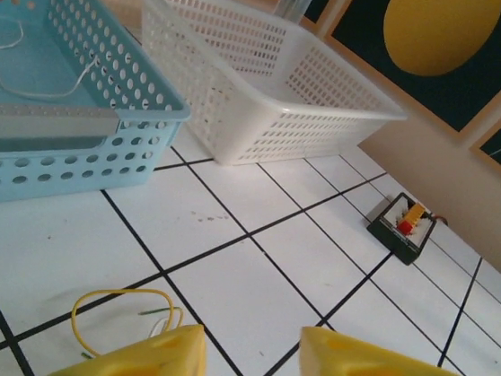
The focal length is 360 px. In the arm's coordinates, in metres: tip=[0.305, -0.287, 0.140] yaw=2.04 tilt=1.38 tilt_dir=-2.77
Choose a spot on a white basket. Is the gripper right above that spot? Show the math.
White basket: pixel (228, 77)
Going straight down, the gripper lands: below the picture
Gap right in the picture ≈ -0.010 m
Gap up in the picture ≈ 0.253 m
Picture right, in the arm's axes = (cos(yaw), sin(yaw)) = (cos(2.04), sin(2.04)) = (-0.452, 0.892)
Picture up, in the arm's axes = (-sin(yaw), cos(yaw)) = (-0.892, -0.452)
Move = gap right · picture right + gap up · picture up = -0.010 · (-0.452, 0.892) + 0.253 · (-0.892, -0.452) = (-0.221, -0.123) m
Goal = tip + move = (0.305, -0.287) + (-0.221, -0.123) = (0.084, -0.410) m
Length of the move = √((-0.221)² + (-0.123)²) = 0.253 m
Lined up (within 0.02 m)? 0.253 ≥ 0.02, so no
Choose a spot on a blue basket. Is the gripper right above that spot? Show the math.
Blue basket: pixel (97, 138)
Going straight down, the gripper lands: below the picture
Gap right in the picture ≈ -0.080 m
Gap up in the picture ≈ 0.163 m
Picture right, in the arm's axes = (cos(yaw), sin(yaw)) = (cos(2.04), sin(2.04)) = (-0.452, 0.892)
Picture up, in the arm's axes = (-sin(yaw), cos(yaw)) = (-0.892, -0.452)
Move = gap right · picture right + gap up · picture up = -0.080 · (-0.452, 0.892) + 0.163 · (-0.892, -0.452) = (-0.109, -0.145) m
Goal = tip + move = (0.305, -0.287) + (-0.109, -0.145) = (0.196, -0.432) m
Length of the move = √((-0.109)² + (-0.145)²) = 0.181 m
Lined up (within 0.02 m)? 0.181 ≥ 0.02, so no
